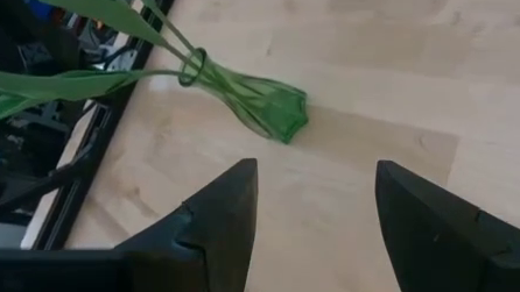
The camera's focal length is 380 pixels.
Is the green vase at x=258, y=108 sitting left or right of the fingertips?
left

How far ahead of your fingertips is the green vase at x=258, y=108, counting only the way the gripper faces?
0.239 m

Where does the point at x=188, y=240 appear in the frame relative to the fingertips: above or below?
below

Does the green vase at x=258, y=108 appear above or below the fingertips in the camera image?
above

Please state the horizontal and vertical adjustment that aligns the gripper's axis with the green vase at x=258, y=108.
0.034 m to the left, 0.071 m down

